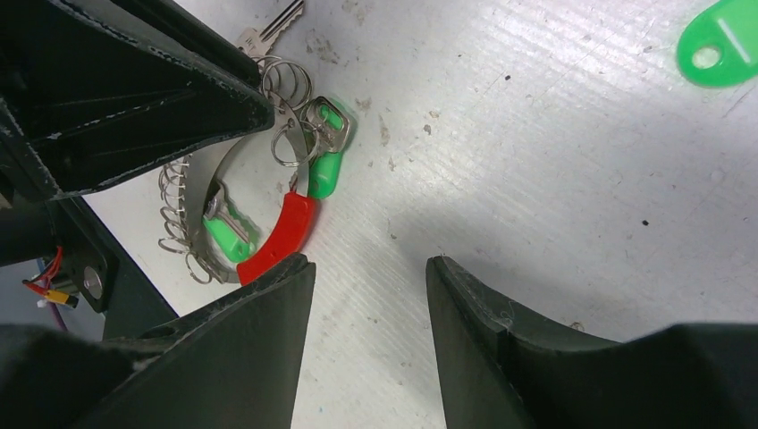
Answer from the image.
**How far must I push the gripper forward so the fingertips line up with the bare silver key at pixel (256, 40)? Report lengths in centimetres. Tell me briefly.**
11.2 cm along the approach axis.

**By how much, and which way, is the green-tagged key at pixel (717, 49) off to the side of the gripper? Report lengths in centimetres. Tell me briefly.**
From here, 9.8 cm to the right.

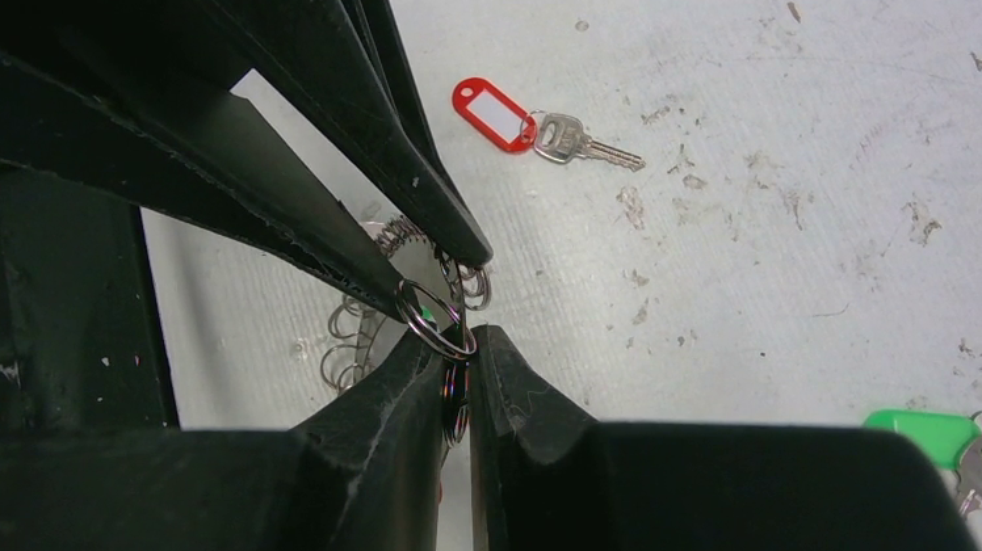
**How far must I push the gripper forward so the fingertips line up with the bare silver key at pixel (562, 142)? Report lengths in centimetres. Tell me briefly.**
14.2 cm along the approach axis.

**By how much, and which way, is the green-tagged key at pixel (936, 430) off to the side of the gripper? Report lengths in centimetres. Tell me briefly.**
From here, 20.1 cm to the right.

